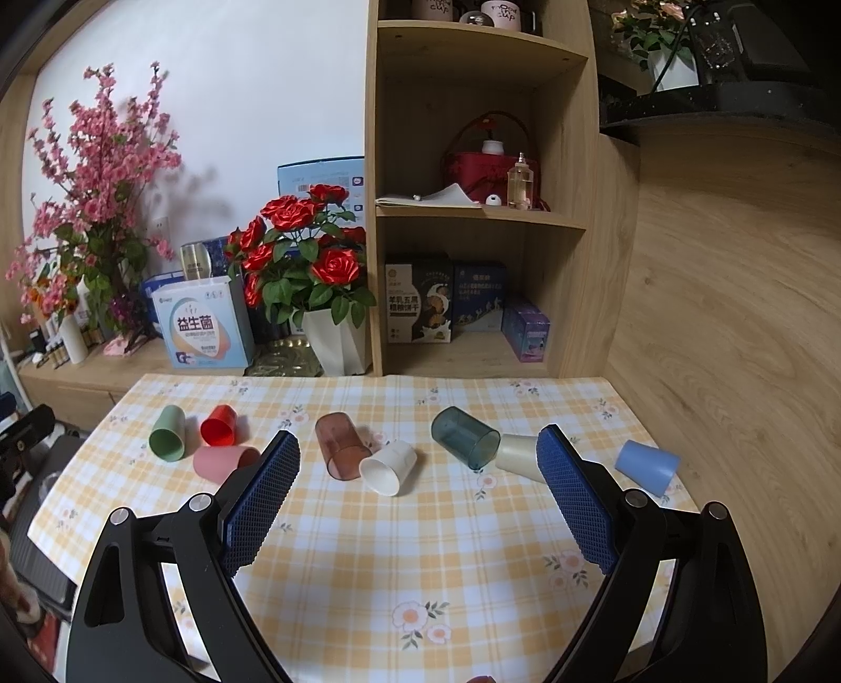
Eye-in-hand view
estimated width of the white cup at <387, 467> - 5.7 cm.
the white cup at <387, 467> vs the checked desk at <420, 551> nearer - The checked desk.
